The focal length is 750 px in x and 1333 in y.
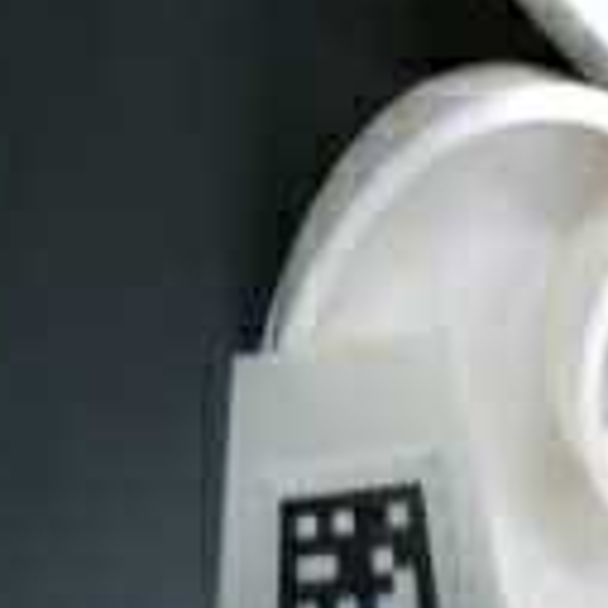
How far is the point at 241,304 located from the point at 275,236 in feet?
0.034

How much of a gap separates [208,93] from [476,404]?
2.52 inches

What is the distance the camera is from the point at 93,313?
15.3cm

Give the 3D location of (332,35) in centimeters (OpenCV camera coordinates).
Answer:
(0.6, -2.9, 14.7)

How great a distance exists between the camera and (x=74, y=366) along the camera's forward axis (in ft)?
0.507

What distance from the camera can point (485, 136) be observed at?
14.0 centimetres

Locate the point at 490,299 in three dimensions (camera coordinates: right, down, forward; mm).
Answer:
(37, -1, 149)

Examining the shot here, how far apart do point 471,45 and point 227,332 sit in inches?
2.29

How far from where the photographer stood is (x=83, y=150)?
5.87 inches

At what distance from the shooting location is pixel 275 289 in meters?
0.153

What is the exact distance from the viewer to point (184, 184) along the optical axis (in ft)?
0.494

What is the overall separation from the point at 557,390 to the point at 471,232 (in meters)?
0.025

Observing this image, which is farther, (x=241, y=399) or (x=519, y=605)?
(x=519, y=605)

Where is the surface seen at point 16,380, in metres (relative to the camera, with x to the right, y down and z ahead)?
(-0.058, 0.009, 0.154)

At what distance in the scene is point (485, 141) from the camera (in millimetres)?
140

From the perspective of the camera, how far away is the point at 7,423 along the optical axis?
0.510ft

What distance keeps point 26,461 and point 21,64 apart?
45 millimetres

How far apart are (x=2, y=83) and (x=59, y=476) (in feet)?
0.149

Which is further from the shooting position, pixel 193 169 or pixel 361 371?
pixel 193 169

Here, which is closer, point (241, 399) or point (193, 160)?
point (241, 399)

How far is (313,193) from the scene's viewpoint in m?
0.151
